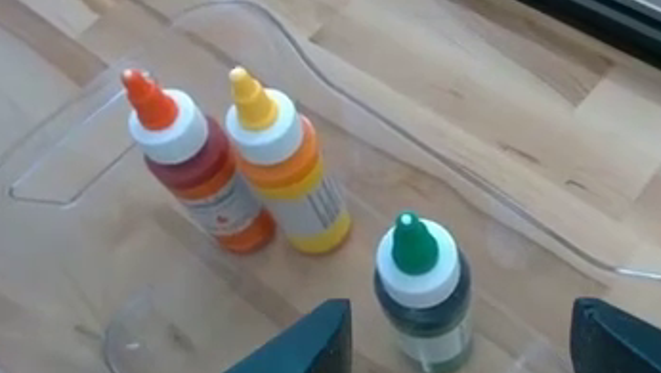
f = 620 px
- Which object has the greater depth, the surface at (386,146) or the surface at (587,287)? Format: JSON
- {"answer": "surface at (386,146)"}
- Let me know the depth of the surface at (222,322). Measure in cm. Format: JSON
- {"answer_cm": 31.6}
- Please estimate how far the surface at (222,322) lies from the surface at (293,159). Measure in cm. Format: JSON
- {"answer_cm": 10.8}
